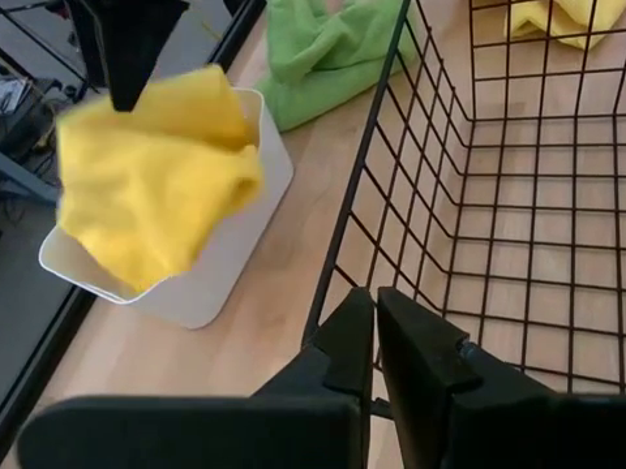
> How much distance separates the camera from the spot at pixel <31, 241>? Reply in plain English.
The spot at pixel <31, 241> lies at roughly 212.9 cm from the camera.
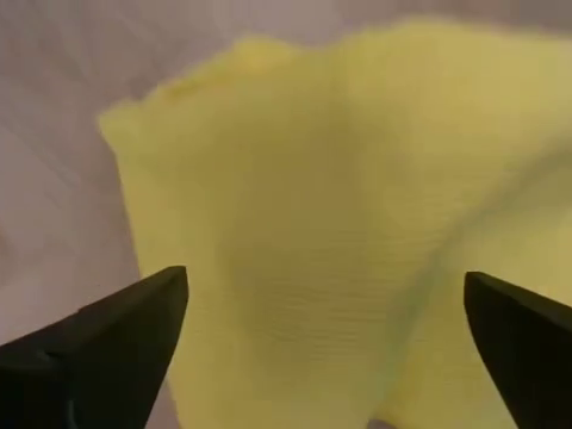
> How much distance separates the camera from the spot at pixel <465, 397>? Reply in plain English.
The spot at pixel <465, 397> lies at roughly 15.9 cm from the camera.
